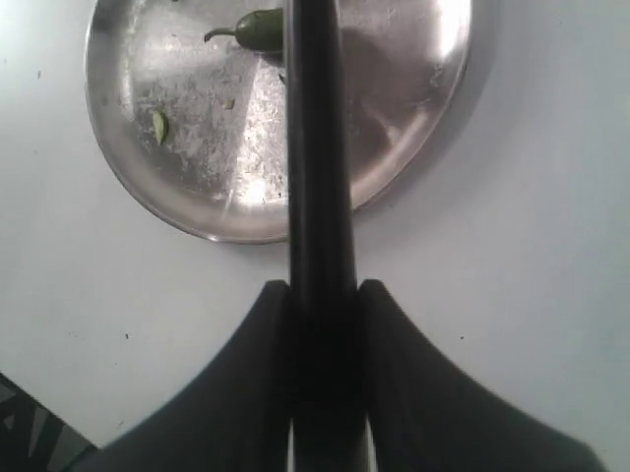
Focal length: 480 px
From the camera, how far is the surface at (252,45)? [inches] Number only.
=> 12.4
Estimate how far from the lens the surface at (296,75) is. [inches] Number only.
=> 4.7
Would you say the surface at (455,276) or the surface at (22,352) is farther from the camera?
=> surface at (22,352)
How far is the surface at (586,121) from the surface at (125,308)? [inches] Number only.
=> 12.0
